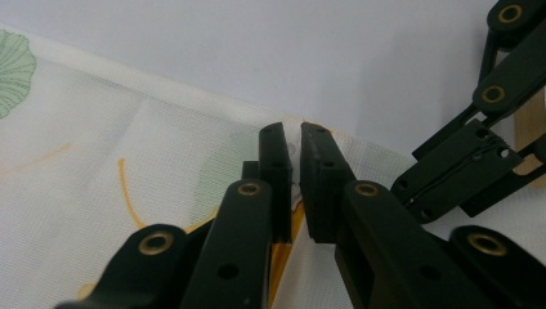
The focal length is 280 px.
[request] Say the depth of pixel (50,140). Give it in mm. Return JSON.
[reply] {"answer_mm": 115}
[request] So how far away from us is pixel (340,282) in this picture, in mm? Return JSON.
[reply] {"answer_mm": 99}
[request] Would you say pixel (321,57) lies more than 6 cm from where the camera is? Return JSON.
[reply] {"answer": true}
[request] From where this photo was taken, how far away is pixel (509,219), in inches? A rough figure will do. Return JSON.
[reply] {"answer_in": 4}
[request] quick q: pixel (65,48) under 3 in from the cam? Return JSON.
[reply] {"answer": false}
